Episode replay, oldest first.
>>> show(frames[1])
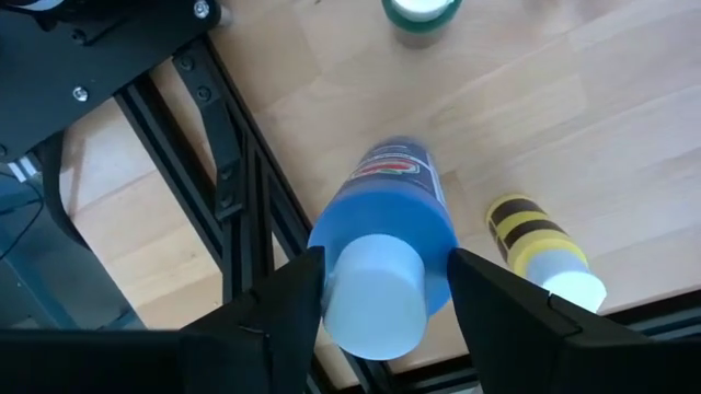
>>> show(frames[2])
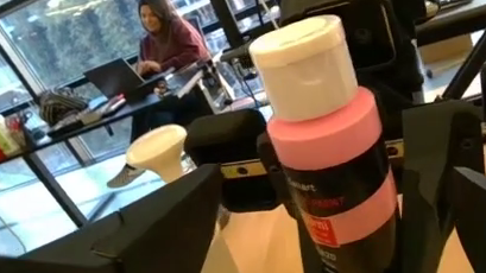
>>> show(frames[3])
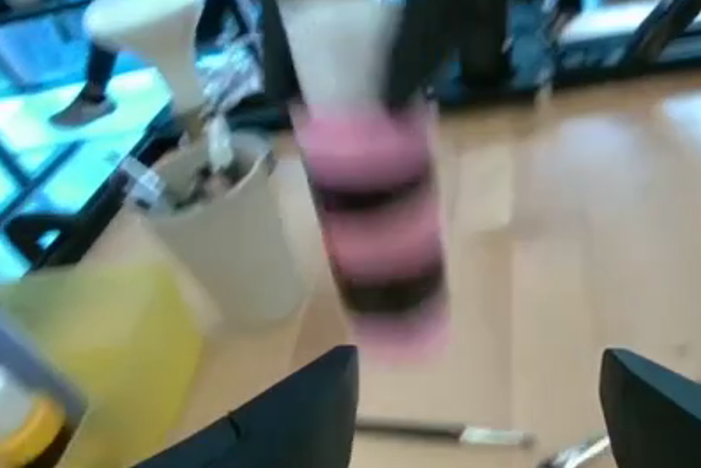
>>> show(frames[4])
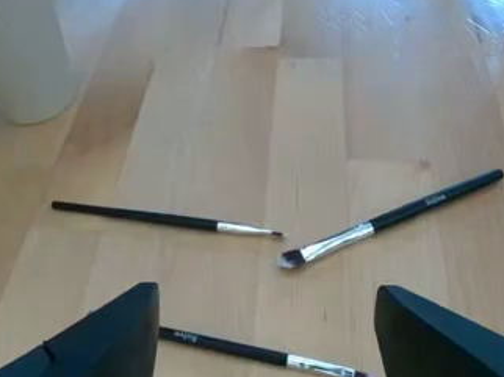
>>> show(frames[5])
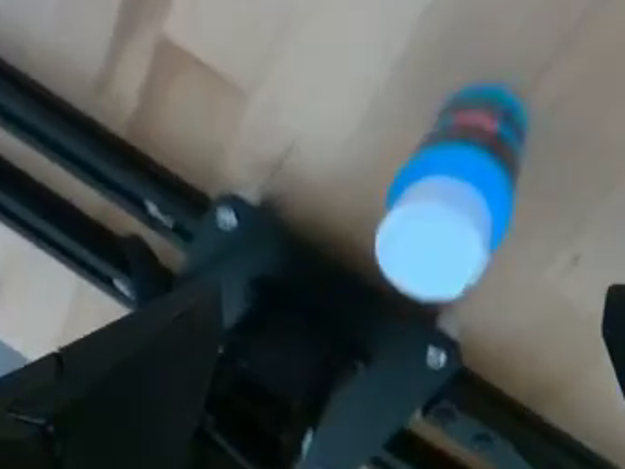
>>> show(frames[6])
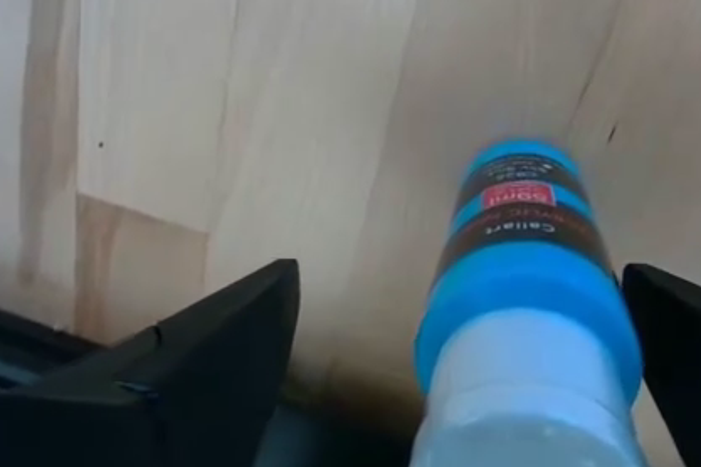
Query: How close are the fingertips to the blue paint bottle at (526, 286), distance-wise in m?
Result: 0.035 m
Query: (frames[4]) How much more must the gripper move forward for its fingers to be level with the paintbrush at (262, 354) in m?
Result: 0.104 m
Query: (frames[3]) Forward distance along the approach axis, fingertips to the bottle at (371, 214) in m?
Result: 0.035 m
